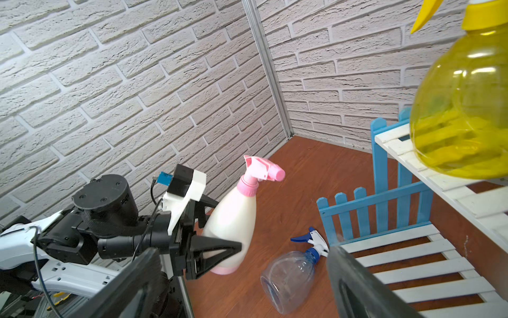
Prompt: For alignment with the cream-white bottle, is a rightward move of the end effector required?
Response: nope

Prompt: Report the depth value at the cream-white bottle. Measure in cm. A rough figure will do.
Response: 27

